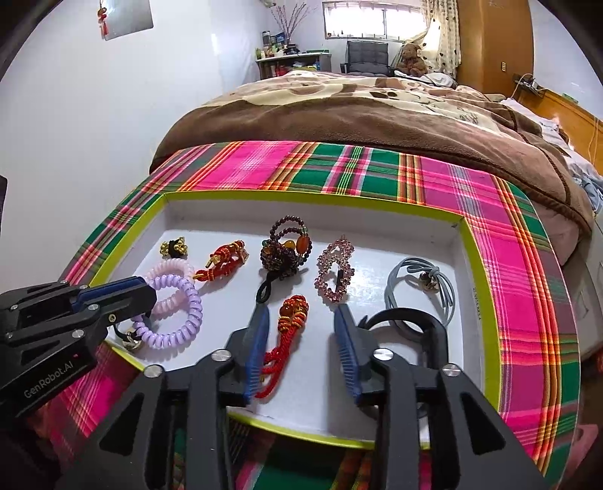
**How much length does the pink crystal hair clip have (centimeters)? Tell me briefly.**
I'd put the pink crystal hair clip at 4.4 cm.

**How far is the lilac coil at (158,341) located from the tray at (311,405) (centimeters)? Tell me briefly.**
About 10.3 cm, straight-line.

**Which one is more distant from the lens: the tray at (311,405) or the small charm at (174,249)? Tell me briefly.**
The small charm is deeper.

